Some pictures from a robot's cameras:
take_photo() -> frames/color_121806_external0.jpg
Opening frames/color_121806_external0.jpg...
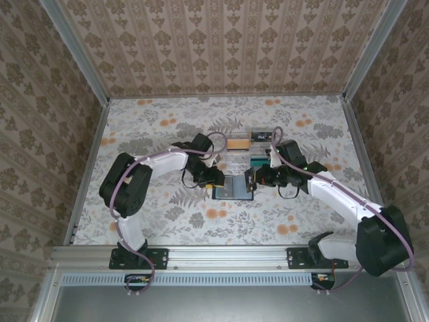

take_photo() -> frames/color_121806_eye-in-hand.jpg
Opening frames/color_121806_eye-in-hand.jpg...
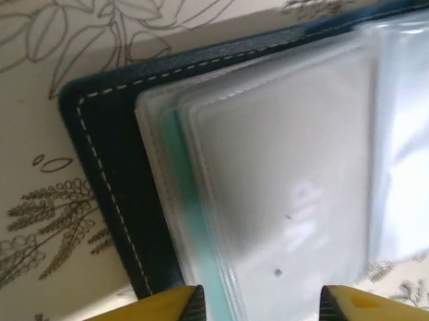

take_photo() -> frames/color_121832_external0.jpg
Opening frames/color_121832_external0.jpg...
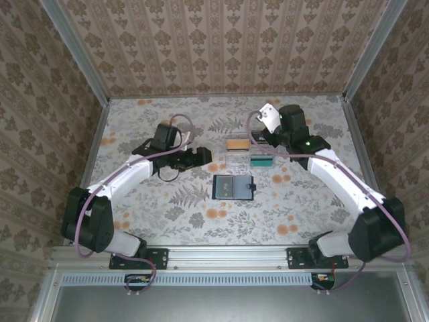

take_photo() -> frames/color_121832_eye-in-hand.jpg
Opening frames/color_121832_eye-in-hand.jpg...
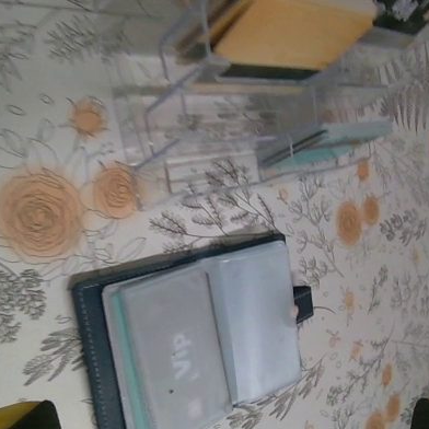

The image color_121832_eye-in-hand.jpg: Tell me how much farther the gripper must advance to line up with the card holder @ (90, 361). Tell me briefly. Around 0.096 meters forward.
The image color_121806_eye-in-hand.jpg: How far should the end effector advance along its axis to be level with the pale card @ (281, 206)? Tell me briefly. 0.018 meters.
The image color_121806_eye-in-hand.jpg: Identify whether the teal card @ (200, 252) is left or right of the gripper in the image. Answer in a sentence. I'd say left.
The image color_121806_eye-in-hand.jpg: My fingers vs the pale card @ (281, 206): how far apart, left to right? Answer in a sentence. My estimate is 0.005 meters right.
